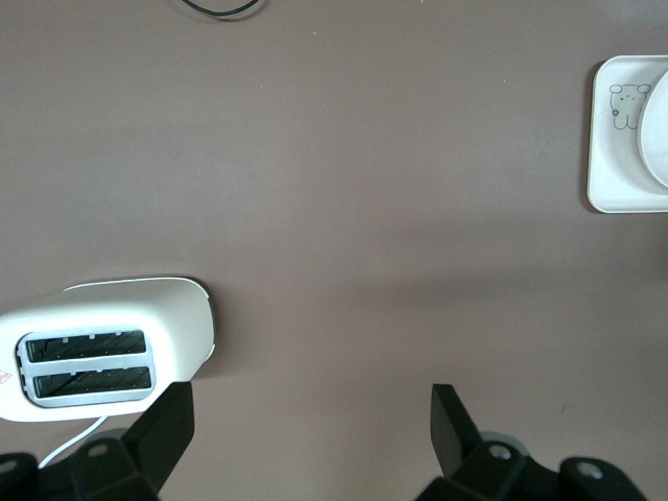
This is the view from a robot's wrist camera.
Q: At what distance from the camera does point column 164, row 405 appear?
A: Roughly 13.0cm
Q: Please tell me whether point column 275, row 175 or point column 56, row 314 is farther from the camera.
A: Point column 275, row 175
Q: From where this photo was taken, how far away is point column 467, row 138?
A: Roughly 58.1cm
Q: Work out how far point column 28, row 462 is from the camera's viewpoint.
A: Roughly 9.9cm
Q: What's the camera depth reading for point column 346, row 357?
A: Roughly 61.5cm
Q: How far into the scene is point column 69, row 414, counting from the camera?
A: Roughly 45.0cm
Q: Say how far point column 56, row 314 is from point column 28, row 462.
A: Roughly 41.3cm
